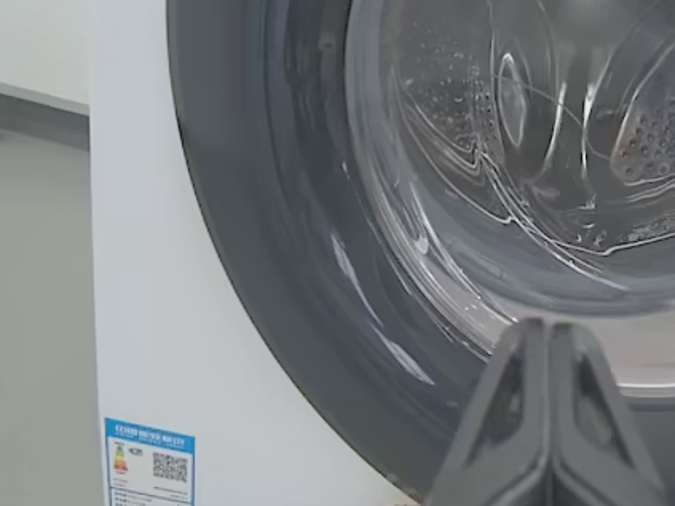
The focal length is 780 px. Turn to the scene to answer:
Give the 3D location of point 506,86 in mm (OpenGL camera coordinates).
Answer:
(99, 98, -456)

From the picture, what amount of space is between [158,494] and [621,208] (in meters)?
0.401

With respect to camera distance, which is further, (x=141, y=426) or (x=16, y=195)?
(x=16, y=195)

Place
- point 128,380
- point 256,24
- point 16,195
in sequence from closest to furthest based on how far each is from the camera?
point 256,24, point 128,380, point 16,195

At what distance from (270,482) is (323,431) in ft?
0.214

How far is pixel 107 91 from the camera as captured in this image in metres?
0.491

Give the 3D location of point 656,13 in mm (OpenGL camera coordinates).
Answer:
(175, 135, -409)

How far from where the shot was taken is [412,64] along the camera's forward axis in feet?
1.492

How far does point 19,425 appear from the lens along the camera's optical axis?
78.8 cm

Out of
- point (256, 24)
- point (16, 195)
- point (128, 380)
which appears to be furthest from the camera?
point (16, 195)

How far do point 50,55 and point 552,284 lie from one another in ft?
2.915

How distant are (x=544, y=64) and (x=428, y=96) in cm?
7.1

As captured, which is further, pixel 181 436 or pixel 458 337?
pixel 181 436

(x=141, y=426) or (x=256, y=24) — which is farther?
(x=141, y=426)

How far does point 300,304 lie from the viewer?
47.9 cm

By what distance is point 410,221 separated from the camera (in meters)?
0.488

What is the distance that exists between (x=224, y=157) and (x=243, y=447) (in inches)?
9.03

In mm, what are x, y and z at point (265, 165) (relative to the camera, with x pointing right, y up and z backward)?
(-36, 48, -458)

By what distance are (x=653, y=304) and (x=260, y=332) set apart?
24.5 cm

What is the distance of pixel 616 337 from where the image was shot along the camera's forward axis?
0.481m

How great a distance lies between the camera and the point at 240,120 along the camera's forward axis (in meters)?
0.448

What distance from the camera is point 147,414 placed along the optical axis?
1.943ft

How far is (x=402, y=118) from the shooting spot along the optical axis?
46.8cm
